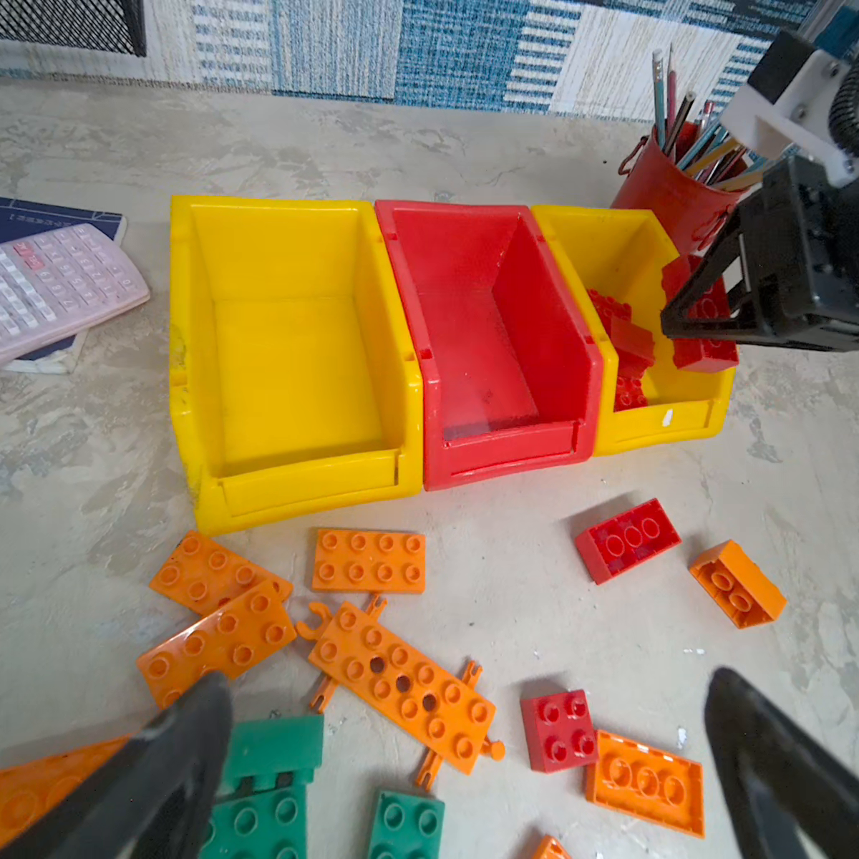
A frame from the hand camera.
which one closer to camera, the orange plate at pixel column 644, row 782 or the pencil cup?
the orange plate
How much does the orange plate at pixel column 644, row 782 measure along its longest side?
2.5 inches
